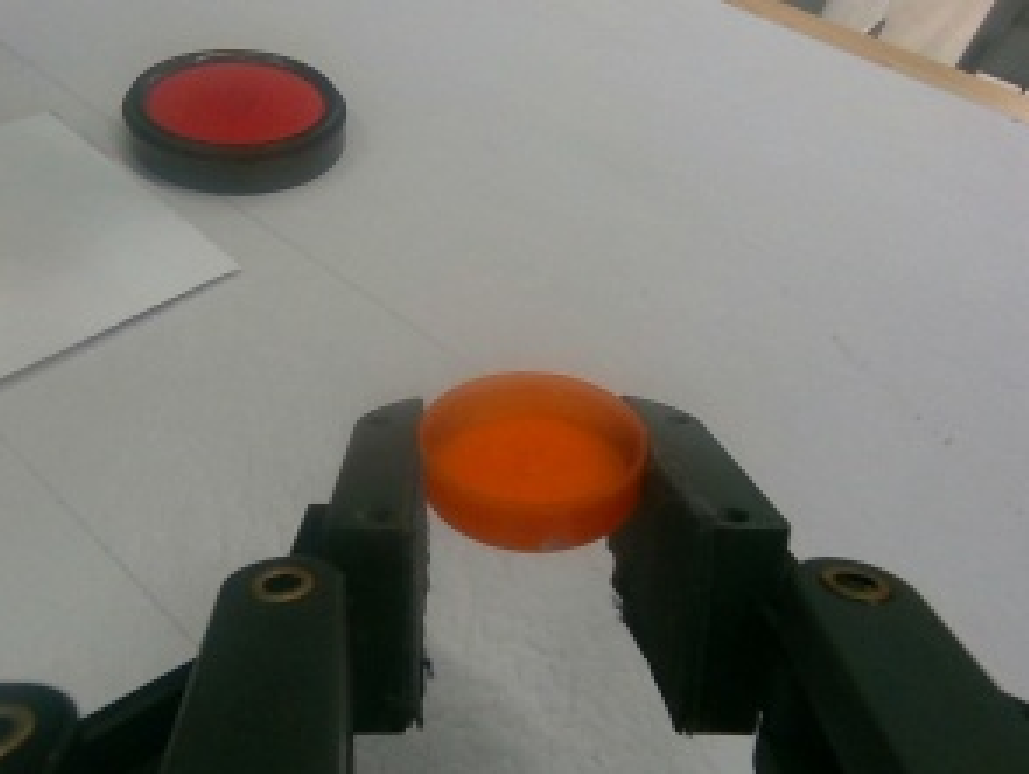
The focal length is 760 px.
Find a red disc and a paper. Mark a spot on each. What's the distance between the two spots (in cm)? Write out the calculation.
Red disc: at (229, 103), depth ≈ 24.0 cm
Paper: at (71, 253), depth ≈ 20.2 cm
Difference across the image ≈ 6.4 cm
Depth difference = 24.0 - 20.2 = 3.8 cm
Distance = sqrt(difference across the image^2 + depth difference^2) = sqrt(6.4^2 + 3.8^2) = 7.4 cm
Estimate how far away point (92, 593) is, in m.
0.14
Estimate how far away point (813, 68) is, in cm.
33.9
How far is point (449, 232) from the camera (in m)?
0.23
